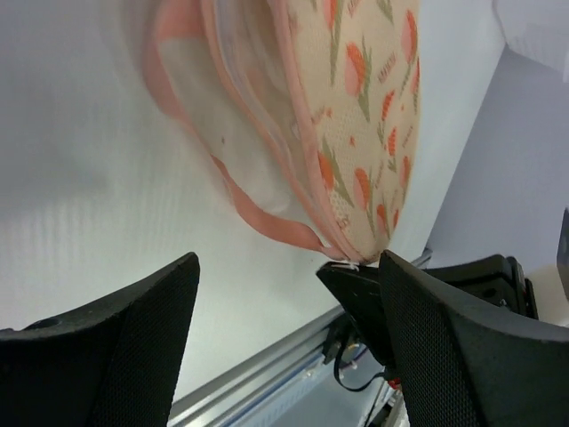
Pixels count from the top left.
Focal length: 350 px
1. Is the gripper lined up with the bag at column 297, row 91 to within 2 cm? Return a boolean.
false
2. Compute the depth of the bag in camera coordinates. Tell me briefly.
About 16.6 cm from the camera.
